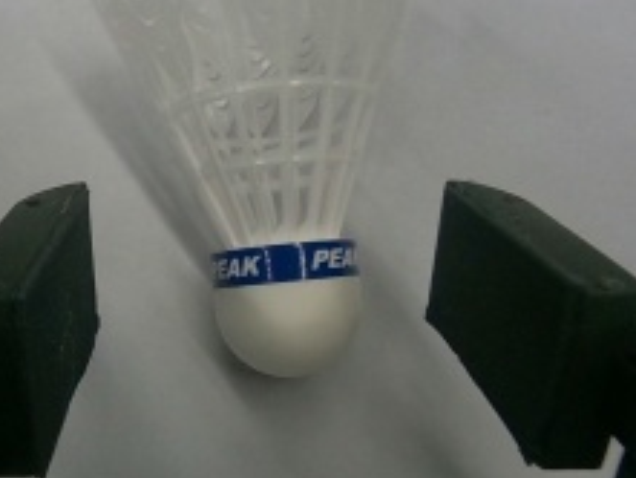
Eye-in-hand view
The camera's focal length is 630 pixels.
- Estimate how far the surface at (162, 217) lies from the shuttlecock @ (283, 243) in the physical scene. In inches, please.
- 1.5 inches
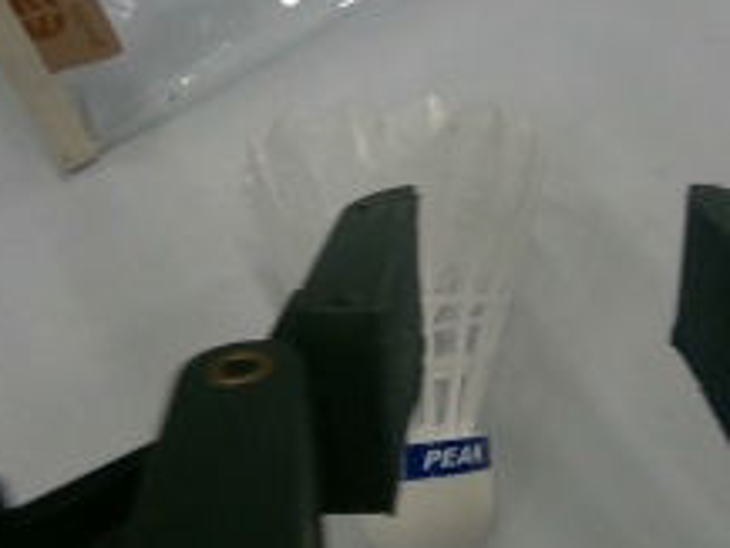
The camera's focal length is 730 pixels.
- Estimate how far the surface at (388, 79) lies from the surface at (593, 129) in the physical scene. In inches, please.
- 2.3 inches
